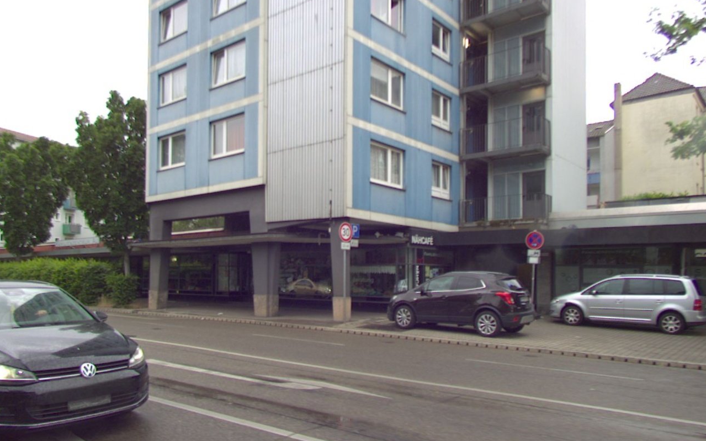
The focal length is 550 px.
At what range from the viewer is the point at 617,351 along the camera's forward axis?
1235cm

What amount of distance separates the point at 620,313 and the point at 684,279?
1.92 m

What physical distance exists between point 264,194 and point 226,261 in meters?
8.88

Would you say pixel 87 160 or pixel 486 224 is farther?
pixel 87 160

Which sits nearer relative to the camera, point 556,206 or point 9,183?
point 556,206

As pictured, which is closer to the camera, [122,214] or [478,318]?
[478,318]

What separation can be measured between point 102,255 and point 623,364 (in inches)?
1145

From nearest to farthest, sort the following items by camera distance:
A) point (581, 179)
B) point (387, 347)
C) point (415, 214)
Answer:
point (387, 347) < point (415, 214) < point (581, 179)

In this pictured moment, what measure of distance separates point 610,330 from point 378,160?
353 inches

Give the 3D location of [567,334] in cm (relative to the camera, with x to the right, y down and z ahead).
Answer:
(588, 306, 1536)

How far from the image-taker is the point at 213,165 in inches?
836

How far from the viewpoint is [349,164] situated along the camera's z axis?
17.6m

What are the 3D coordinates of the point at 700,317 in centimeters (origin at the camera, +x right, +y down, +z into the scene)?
(965, 264, 1589)

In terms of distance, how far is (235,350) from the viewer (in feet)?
34.8

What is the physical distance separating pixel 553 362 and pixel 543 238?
367 inches

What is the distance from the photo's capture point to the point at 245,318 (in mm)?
19640

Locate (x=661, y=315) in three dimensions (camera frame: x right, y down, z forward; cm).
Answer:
(883, 267, 1633)

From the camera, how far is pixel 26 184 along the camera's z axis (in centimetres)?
3460

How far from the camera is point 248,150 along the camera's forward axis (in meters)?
20.1

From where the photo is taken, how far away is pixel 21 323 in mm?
5566

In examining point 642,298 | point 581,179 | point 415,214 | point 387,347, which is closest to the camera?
point 387,347

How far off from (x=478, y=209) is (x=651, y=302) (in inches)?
382

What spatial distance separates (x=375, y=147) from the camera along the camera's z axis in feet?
63.5
